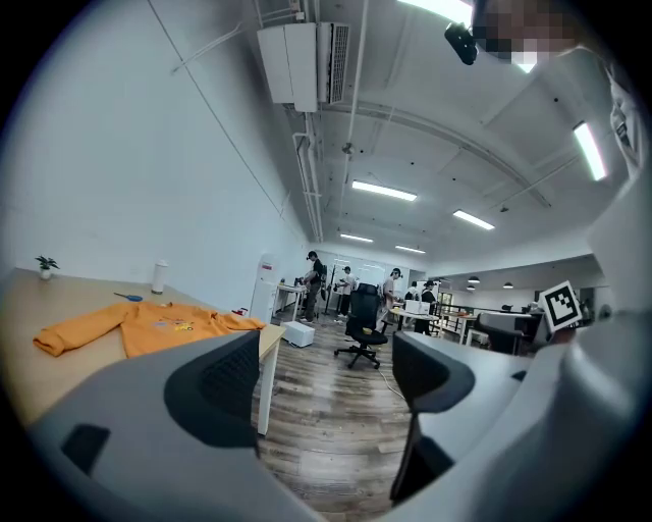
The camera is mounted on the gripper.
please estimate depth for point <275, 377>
approx. 1.27 meters
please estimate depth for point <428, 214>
approx. 4.20 meters
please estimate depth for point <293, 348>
approx. 2.06 meters
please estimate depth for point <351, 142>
approx. 2.50 meters
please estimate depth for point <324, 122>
approx. 2.15 meters
